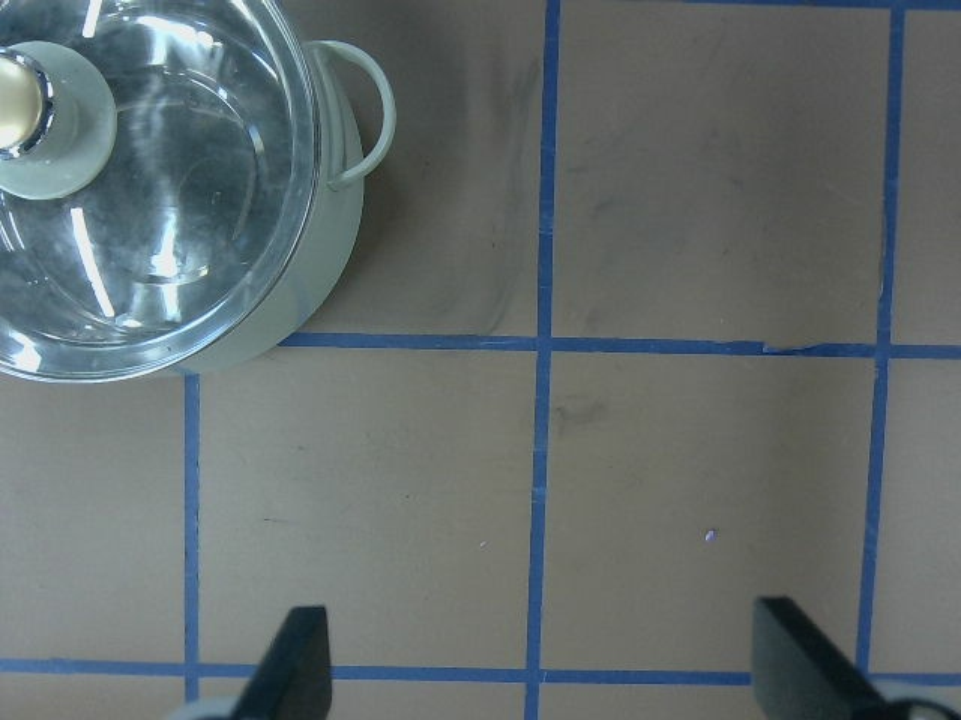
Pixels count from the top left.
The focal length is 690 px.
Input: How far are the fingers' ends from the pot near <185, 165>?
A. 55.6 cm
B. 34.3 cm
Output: B
